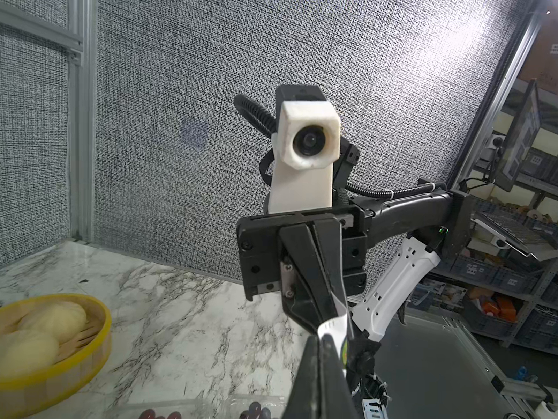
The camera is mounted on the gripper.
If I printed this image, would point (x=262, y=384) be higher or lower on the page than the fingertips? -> Lower
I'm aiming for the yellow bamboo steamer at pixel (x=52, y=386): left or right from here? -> Left
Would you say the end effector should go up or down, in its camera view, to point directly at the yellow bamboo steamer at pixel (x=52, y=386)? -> Down
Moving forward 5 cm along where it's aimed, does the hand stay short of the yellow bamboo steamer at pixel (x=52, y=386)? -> Yes
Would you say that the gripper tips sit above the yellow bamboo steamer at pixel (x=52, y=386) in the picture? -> Yes
